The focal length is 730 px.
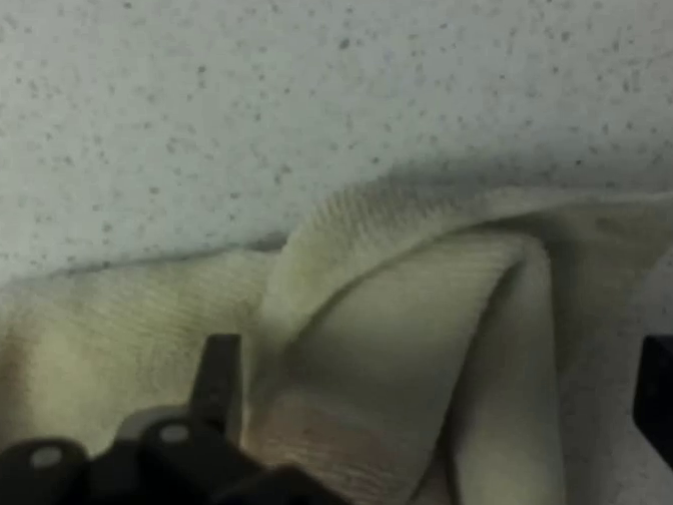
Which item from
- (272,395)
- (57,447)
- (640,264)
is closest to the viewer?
(57,447)

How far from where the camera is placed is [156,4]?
0.170 meters

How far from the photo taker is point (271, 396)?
0.162m

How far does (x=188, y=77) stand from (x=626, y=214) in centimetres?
10.8

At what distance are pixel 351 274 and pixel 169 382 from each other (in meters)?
0.051

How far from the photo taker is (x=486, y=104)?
17.8 cm

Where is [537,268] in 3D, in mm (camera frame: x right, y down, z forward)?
(44, 3, 165)

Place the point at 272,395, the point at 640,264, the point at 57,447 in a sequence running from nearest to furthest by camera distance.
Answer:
1. the point at 57,447
2. the point at 272,395
3. the point at 640,264

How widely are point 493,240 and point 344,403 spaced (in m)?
0.048

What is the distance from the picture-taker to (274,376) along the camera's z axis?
0.162 m

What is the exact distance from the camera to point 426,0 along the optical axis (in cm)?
17.3

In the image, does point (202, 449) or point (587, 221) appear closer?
point (202, 449)

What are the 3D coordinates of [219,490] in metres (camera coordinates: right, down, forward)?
(-0.016, 0.032, 0.096)

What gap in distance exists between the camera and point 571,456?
195 mm

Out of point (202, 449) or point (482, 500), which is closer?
point (202, 449)

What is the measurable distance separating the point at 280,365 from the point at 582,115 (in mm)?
93

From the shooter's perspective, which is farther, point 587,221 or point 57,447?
point 587,221

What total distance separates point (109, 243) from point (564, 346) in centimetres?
11.6

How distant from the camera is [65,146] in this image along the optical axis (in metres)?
0.175

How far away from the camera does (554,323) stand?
18.5 cm

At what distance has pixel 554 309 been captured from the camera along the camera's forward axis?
0.184 meters

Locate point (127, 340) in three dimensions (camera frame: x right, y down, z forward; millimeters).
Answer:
(-49, 20, 168)

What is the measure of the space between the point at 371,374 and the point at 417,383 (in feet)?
0.034
